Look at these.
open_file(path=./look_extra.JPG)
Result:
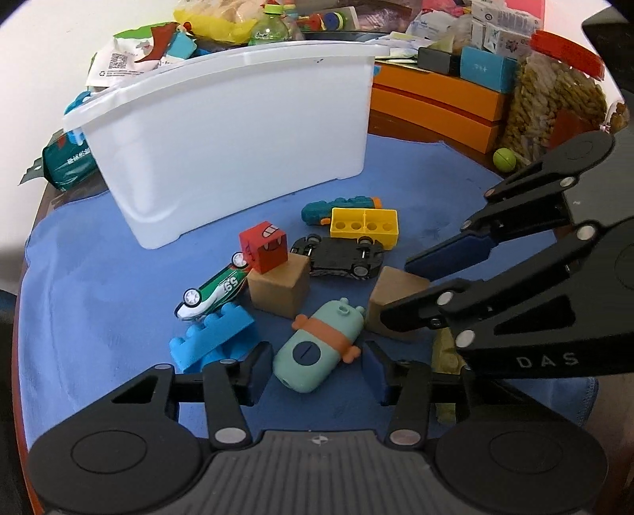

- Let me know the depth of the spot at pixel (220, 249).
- about 226 mm
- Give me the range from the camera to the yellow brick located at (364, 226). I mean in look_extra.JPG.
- about 208 mm
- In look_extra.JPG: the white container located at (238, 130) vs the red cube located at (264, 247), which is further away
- the white container
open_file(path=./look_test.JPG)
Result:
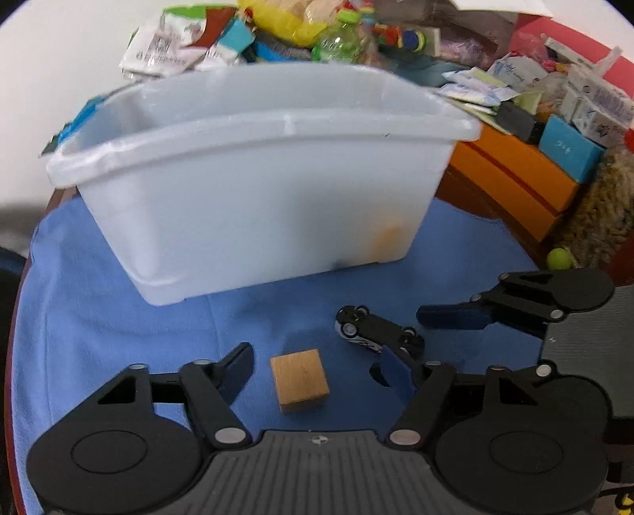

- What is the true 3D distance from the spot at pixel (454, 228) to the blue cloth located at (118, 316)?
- about 348 mm
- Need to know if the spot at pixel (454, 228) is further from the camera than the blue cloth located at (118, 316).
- yes
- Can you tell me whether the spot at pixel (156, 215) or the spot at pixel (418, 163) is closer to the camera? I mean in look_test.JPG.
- the spot at pixel (156, 215)
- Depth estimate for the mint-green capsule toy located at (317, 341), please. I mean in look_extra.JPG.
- about 154 mm
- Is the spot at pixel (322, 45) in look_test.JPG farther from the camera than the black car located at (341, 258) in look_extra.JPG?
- yes
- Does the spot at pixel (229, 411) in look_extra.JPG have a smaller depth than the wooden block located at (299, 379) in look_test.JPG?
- yes
